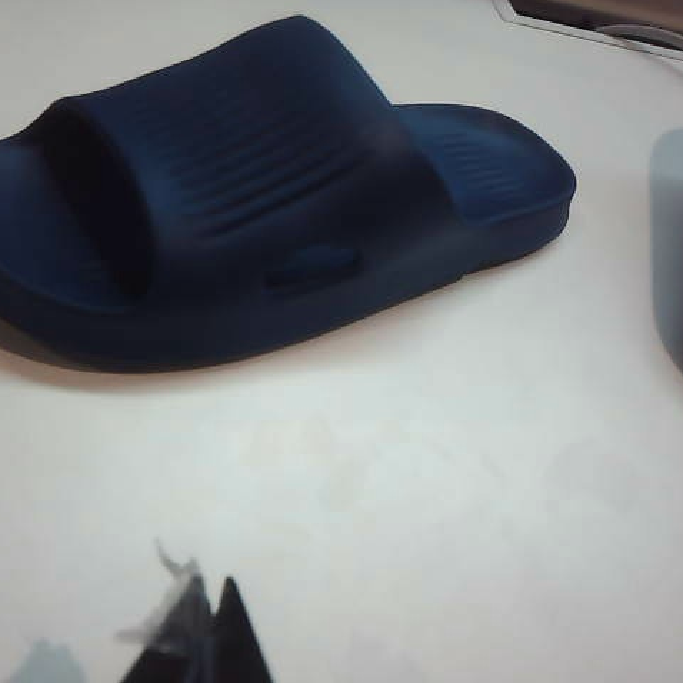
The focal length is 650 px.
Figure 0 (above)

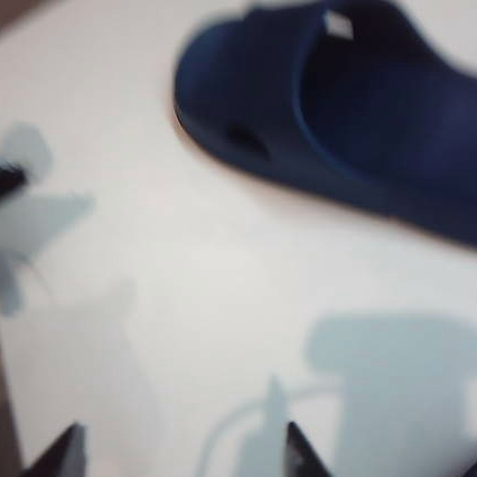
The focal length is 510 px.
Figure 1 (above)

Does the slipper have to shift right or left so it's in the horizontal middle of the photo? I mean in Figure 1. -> Left.
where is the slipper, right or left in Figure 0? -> Left.
